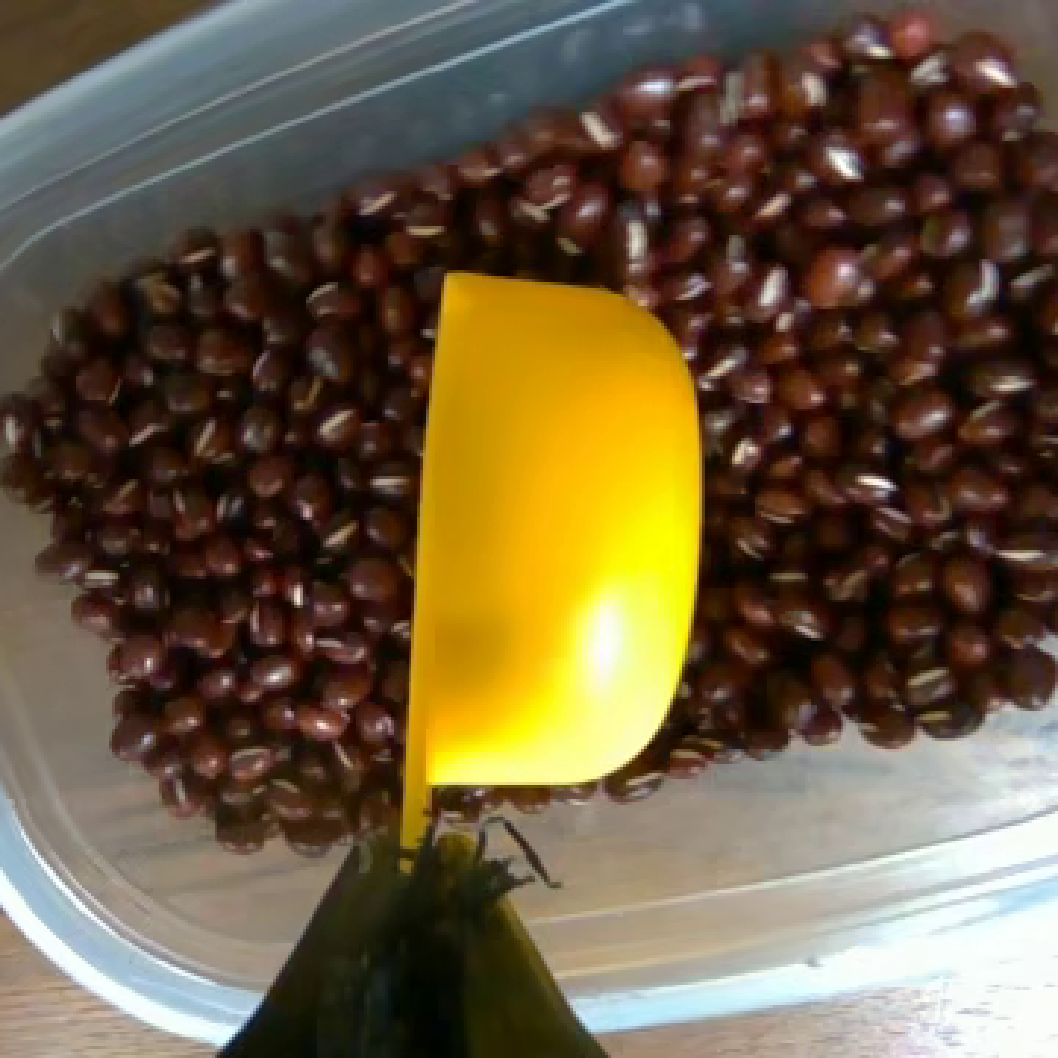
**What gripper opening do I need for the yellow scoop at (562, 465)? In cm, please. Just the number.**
2.9

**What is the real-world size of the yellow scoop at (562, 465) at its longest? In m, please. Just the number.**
0.055

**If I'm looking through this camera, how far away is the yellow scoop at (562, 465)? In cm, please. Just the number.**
9.6

